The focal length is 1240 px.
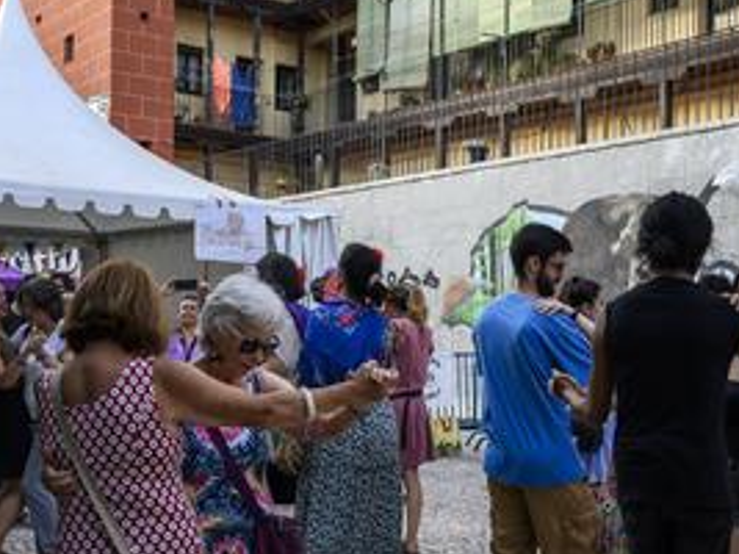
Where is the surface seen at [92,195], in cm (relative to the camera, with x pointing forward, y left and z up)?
(1211, 270, 79)

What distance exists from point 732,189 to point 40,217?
770 cm

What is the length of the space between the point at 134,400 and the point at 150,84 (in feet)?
87.2

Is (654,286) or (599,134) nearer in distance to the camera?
(654,286)

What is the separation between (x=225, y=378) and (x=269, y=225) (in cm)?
984

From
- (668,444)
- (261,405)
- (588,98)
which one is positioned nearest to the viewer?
(261,405)

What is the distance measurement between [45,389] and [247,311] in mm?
604

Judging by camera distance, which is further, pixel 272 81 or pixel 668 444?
pixel 272 81

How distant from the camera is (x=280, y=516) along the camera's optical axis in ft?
12.0

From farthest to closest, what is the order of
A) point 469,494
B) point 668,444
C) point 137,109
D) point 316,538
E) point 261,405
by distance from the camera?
point 137,109 > point 469,494 > point 316,538 > point 668,444 > point 261,405

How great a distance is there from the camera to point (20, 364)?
7806 millimetres

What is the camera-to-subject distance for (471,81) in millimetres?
25682

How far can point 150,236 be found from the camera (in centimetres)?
1538

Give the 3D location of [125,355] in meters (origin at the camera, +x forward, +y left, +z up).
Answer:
(3.13, 0.61, -0.20)

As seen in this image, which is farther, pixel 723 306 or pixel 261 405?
pixel 723 306

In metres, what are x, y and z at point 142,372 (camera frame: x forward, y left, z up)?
(3.08, 0.56, -0.24)

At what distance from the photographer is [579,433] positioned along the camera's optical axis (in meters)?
5.29

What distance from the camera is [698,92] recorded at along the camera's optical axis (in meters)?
21.7

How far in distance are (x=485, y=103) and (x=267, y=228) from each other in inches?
465

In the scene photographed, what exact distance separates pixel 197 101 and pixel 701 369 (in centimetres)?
2825

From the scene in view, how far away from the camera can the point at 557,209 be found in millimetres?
15652

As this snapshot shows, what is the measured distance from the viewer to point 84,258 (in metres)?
17.1

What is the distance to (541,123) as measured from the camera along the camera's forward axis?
2431cm
